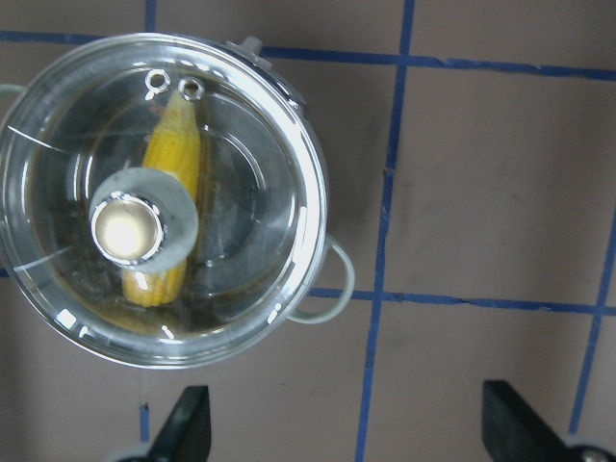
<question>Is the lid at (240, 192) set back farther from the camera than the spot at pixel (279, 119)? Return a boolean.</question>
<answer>true</answer>
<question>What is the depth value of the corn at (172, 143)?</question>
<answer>Looks like 36cm.</answer>
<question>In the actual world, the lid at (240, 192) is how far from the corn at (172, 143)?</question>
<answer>Roughly 8cm in a straight line.</answer>
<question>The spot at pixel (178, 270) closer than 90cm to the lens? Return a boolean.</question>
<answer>true</answer>
